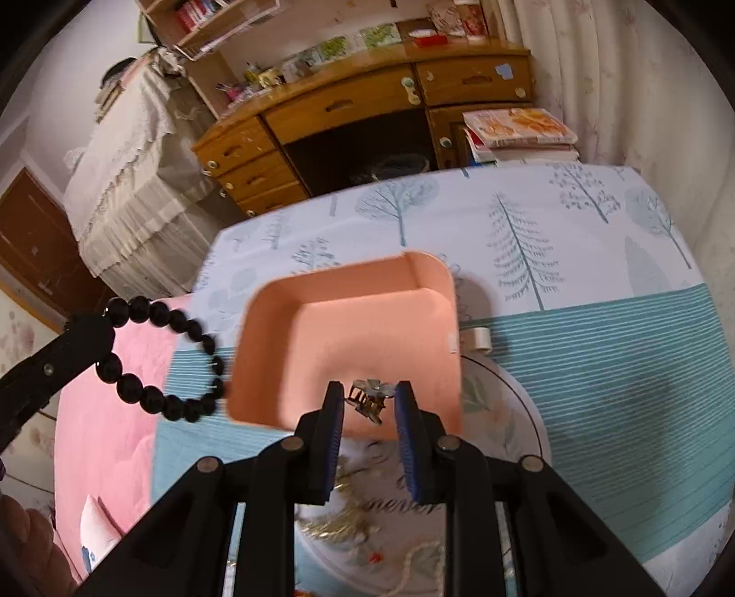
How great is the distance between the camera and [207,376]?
0.280 m

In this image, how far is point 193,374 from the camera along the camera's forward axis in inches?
11.44

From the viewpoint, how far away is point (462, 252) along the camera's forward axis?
243 mm

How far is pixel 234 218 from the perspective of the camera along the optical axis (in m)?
1.137

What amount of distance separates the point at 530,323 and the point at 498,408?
0.232ft

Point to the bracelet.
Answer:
(160, 363)

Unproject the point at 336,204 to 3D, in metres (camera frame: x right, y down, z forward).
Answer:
(-0.041, -0.143, 0.337)

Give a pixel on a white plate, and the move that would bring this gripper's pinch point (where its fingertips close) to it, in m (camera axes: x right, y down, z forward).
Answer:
(505, 413), offset (0.094, 0.030, 0.042)

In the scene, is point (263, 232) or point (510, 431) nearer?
point (510, 431)

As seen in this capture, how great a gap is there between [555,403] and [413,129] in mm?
1012

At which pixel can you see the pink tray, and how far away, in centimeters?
(349, 321), 24.6 centimeters

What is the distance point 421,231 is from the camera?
0.271 meters

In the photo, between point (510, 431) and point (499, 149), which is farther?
point (499, 149)

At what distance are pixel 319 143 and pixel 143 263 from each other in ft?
3.859

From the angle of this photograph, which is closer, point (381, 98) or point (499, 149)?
point (499, 149)

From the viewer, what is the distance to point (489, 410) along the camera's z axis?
176mm

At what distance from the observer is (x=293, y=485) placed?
0.217 ft

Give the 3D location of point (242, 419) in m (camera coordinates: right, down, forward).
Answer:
(-0.101, 0.083, 0.200)

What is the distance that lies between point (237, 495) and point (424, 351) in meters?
0.171

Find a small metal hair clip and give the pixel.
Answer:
(369,398)

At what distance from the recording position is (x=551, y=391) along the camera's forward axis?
16.5cm
